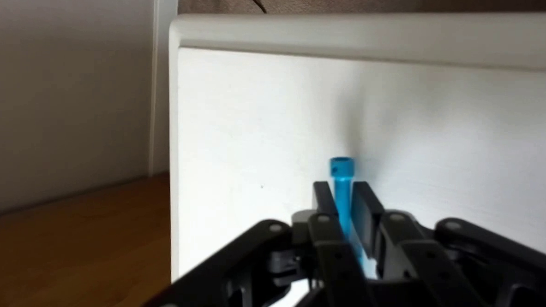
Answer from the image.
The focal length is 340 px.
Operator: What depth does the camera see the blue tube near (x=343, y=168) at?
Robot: 17.0 cm
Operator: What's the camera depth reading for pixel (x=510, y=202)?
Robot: 14.4 cm
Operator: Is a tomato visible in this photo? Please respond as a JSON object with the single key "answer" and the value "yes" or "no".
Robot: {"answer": "no"}
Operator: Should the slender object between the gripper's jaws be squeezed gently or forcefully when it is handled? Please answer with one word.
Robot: Gently
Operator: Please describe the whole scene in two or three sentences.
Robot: The jaws of a black gripper are positioned around a slender blue object with a rounded end, in front of a white surface with a raised rim. A brown, wood-like area and a plain pale surface are visible to the left.
